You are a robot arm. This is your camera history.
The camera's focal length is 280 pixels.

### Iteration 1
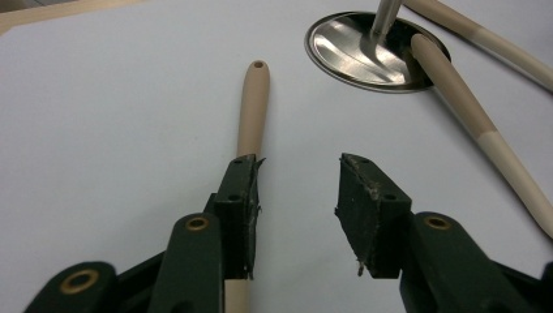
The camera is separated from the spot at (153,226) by 6 inches.

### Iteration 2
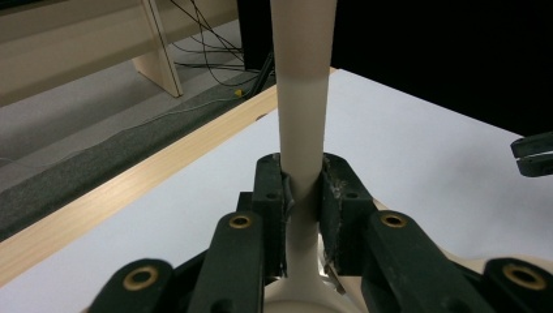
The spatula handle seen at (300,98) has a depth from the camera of 3 inches.

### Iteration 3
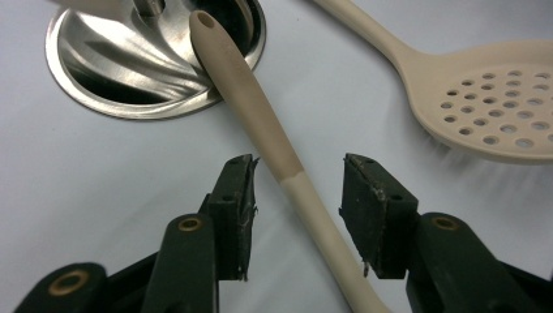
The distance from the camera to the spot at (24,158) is 6 inches.
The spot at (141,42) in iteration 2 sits 53 inches from the camera.

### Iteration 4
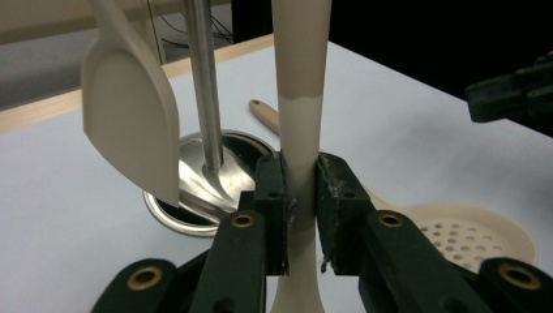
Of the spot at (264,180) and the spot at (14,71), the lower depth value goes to the spot at (264,180).

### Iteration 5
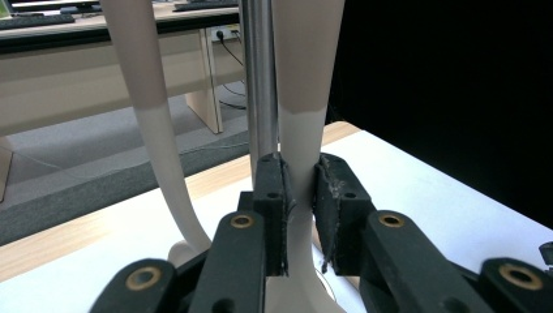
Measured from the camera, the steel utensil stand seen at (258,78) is 6 inches away.
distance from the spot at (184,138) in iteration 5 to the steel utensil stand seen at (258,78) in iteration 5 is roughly 65 inches
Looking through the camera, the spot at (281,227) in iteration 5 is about 3 inches away.
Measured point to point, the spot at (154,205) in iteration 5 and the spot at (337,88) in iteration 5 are 47 inches apart.
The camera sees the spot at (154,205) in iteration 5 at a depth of 18 inches.
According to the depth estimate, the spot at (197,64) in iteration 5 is 57 inches from the camera.
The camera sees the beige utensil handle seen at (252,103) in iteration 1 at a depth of 8 inches.
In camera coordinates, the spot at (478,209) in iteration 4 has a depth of 10 inches.
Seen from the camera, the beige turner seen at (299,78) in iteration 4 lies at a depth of 3 inches.
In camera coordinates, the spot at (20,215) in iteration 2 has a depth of 43 inches.
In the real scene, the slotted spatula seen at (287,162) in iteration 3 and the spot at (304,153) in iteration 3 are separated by 1 inch, point to point.
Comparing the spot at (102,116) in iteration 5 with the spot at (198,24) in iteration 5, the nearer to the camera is the spot at (198,24) in iteration 5.
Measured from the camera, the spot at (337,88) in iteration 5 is 57 inches away.
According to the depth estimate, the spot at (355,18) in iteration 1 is 12 inches from the camera.
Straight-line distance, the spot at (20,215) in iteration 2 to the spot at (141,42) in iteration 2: 35 inches.
